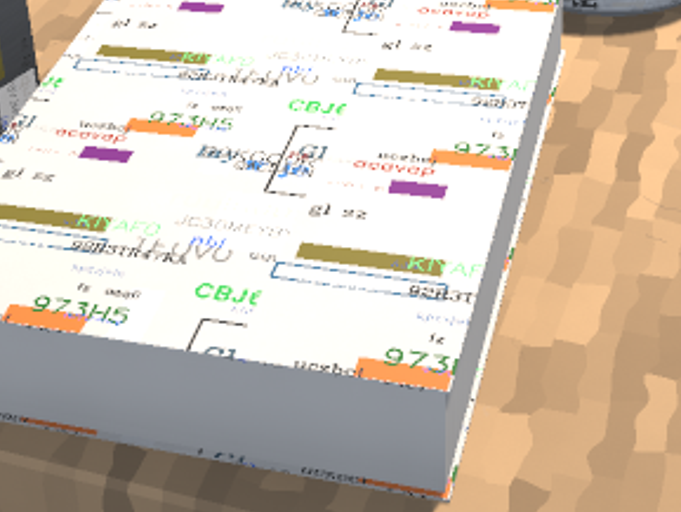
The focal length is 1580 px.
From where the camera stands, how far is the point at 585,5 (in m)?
0.584

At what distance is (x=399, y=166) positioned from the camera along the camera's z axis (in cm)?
45.3

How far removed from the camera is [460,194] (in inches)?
17.35

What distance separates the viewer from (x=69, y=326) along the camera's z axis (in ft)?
1.310

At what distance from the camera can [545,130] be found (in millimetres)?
530

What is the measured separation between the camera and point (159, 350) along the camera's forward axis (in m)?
0.396

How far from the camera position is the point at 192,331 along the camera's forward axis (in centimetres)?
39.7
